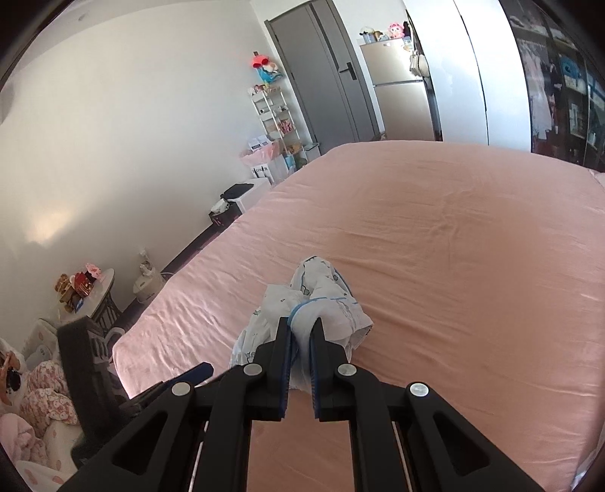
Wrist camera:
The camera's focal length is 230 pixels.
Prompt: How much distance separates the camera from the spot at pixel column 139, row 122, in inches?
Response: 49.2 in from the camera.

Prompt: Camera-to-spot at pixel column 490, row 254 range, in inches?
Response: Approximately 13.9 in.

Prompt: Find how much deeper the spot at pixel column 299, row 103 is than the spot at pixel column 440, row 178 in this image. Give it in inches.
Response: The spot at pixel column 299, row 103 is farther by 66.5 in.

